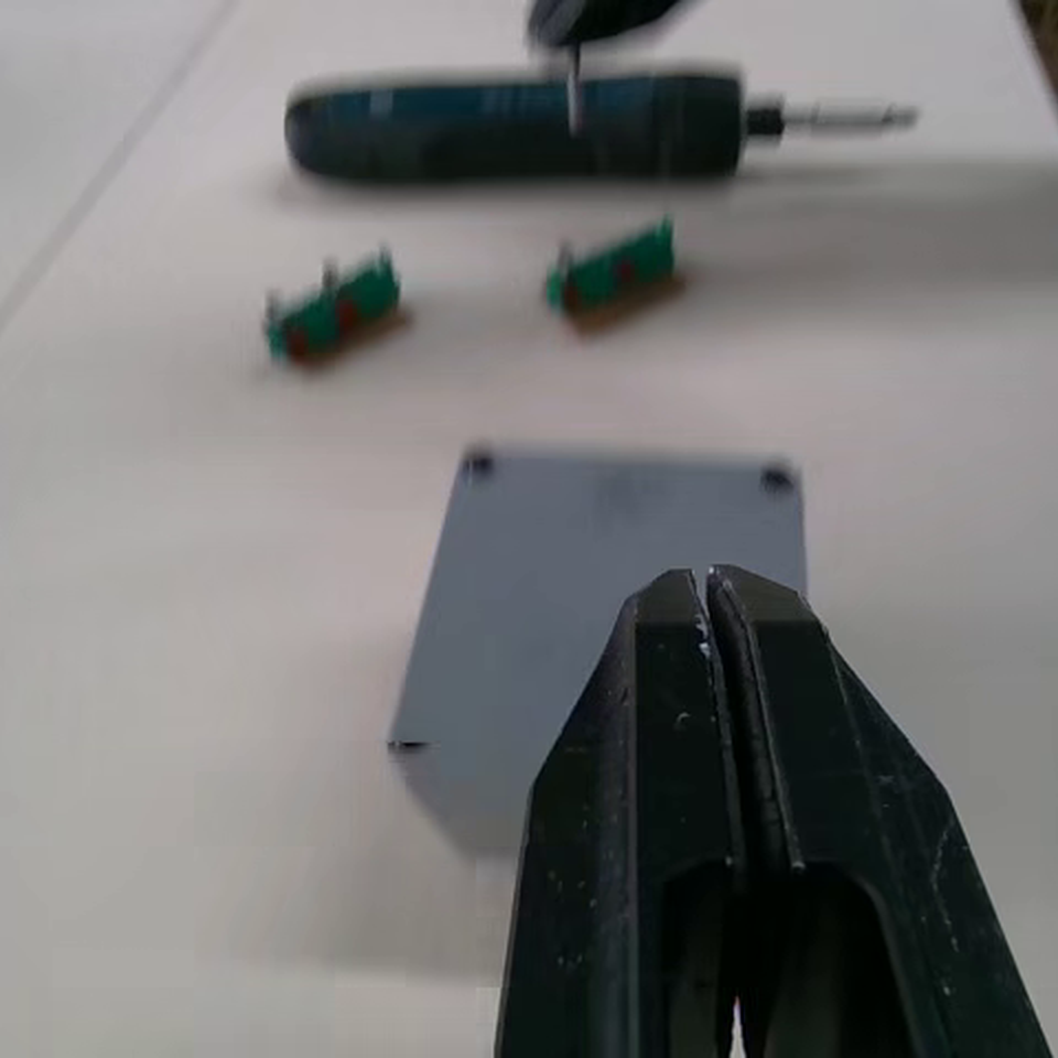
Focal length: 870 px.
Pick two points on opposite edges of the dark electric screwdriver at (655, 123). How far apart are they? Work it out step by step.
Actual size ≈ 25.2 cm
Endpoints: (287, 130), (913, 119)
Size in pixels = √((913 − 287)² + (130 − 119)²) = 626 px
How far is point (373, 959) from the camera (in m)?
0.182
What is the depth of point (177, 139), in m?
0.384
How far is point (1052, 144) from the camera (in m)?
0.350
